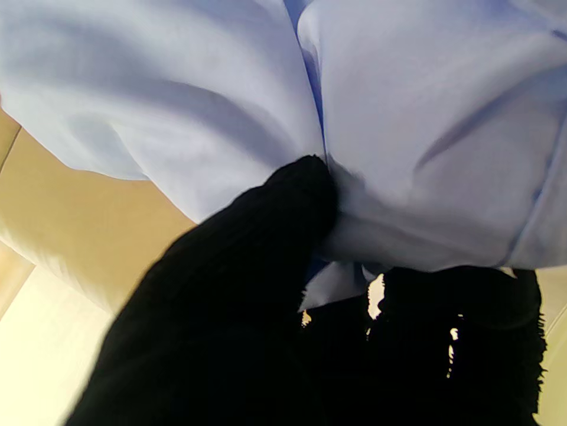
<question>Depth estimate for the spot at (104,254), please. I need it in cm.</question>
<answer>39.9 cm</answer>
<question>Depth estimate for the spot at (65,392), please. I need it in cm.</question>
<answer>38.6 cm</answer>
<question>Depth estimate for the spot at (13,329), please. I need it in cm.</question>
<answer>42.0 cm</answer>
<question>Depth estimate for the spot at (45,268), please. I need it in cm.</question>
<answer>41.9 cm</answer>
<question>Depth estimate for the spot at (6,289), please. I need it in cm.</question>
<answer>43.6 cm</answer>
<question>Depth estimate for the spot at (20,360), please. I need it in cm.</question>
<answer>40.8 cm</answer>
